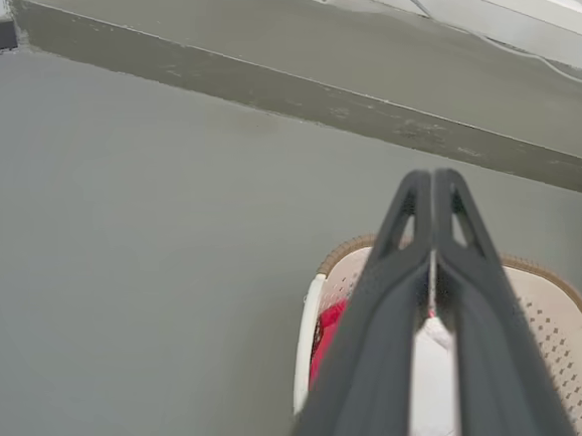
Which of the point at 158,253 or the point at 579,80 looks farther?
the point at 579,80

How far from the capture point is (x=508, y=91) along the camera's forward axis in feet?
2.599

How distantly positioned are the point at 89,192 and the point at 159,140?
0.365 ft

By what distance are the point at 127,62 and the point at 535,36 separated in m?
0.736

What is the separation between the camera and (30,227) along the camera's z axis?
584mm

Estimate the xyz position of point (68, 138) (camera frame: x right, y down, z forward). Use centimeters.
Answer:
(-26.5, -10.0, 66.6)

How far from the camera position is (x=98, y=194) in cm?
62.2

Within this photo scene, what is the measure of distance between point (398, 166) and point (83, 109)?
1.407 feet

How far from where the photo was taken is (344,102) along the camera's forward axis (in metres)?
0.720

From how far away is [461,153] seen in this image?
0.745m

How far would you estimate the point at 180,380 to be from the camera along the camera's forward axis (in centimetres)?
50.9

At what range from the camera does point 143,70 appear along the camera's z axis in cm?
74.4

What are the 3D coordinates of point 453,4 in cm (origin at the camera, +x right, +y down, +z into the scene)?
(30.4, -41.2, 86.9)

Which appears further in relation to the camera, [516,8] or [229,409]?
[516,8]

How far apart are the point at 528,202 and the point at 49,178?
64.6cm

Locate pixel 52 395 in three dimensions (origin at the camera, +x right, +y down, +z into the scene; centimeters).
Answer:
(-19.8, 14.9, 49.0)

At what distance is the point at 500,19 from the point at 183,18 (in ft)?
1.902

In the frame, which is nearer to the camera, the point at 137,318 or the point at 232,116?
the point at 137,318

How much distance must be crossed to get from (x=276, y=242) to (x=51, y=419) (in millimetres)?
264

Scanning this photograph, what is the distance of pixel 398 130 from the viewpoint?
0.737m

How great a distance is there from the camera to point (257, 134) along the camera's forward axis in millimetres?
724
